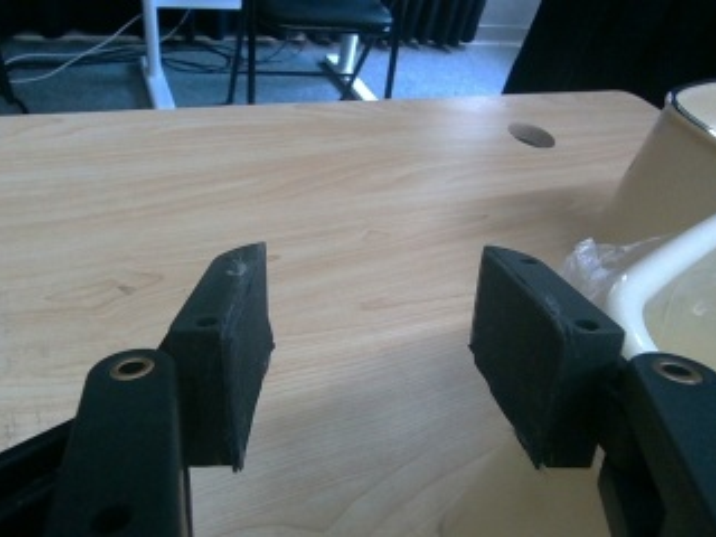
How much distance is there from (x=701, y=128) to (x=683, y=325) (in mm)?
138

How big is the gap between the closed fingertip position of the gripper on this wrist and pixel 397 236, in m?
0.239

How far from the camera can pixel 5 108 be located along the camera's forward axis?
1.400 m

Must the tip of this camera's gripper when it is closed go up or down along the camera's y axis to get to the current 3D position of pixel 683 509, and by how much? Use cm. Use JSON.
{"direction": "down", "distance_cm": 1.8}

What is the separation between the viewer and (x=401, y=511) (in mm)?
216

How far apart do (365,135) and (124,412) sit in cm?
40.9

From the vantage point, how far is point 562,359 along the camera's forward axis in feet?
0.251

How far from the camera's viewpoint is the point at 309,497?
21.1 centimetres

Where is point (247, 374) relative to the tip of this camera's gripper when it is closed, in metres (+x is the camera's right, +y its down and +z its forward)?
(-0.022, 0.011, -0.029)

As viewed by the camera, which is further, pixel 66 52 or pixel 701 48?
pixel 66 52

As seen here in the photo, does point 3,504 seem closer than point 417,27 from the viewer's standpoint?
Yes

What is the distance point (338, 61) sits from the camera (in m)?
1.984

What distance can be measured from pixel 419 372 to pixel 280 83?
5.862 ft

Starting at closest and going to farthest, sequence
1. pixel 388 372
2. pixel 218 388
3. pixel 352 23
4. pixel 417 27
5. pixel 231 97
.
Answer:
pixel 218 388, pixel 388 372, pixel 352 23, pixel 231 97, pixel 417 27

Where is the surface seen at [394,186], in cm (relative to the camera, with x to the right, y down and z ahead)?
(2.9, -6.6, 39.4)

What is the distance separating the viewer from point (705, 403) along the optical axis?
0.064 meters

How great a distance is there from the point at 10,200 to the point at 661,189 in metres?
0.392

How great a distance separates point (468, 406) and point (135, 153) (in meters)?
0.293

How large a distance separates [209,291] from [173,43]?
2.135 metres

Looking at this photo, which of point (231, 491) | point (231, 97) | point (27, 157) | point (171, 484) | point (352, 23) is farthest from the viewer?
point (231, 97)

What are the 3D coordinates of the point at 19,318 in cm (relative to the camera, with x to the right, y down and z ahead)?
(-17.5, 2.6, 23.9)

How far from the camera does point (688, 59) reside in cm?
133.3

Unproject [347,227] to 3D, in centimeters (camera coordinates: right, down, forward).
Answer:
(-0.8, -2.9, 34.6)

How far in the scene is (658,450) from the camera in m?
0.060

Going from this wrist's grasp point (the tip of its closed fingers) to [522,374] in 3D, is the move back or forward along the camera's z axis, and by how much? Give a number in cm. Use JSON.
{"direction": "back", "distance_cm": 2.6}

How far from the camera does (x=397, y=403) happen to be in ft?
0.831

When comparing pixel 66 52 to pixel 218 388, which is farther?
pixel 66 52
